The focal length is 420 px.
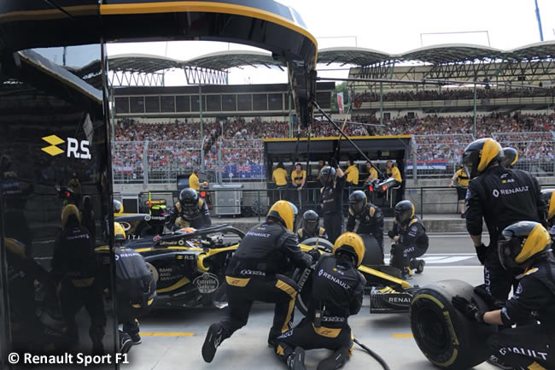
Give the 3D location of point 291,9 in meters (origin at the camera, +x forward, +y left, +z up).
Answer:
(2.55, -0.09, 1.06)

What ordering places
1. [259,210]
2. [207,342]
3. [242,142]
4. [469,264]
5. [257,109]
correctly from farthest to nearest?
[257,109] → [242,142] → [259,210] → [469,264] → [207,342]

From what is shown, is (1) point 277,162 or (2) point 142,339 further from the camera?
(1) point 277,162

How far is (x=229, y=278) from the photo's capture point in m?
4.27

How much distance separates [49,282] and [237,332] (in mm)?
3408

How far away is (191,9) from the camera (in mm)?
2174

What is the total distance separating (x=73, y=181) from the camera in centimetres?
177

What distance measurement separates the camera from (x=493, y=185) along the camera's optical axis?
387cm

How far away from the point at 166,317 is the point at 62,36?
14.4 ft

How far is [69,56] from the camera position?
1738 mm

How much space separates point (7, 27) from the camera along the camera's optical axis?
5.08 ft

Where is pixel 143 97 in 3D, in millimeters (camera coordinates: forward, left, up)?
(37625, 11913, 7764)

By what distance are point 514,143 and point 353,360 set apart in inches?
526

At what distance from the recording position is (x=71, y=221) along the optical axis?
178 cm

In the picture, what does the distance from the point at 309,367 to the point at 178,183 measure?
12.1 metres

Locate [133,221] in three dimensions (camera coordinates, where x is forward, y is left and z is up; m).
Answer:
(7.04, 2.40, -0.61)

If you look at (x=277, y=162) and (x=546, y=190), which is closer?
(x=546, y=190)

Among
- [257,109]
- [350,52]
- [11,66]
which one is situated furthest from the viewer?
[257,109]

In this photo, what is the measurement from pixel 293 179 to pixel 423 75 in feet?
80.4

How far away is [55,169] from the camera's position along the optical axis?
5.60 feet

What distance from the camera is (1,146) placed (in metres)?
1.56

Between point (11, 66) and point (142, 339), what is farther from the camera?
point (142, 339)

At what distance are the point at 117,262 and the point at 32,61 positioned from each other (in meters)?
2.69
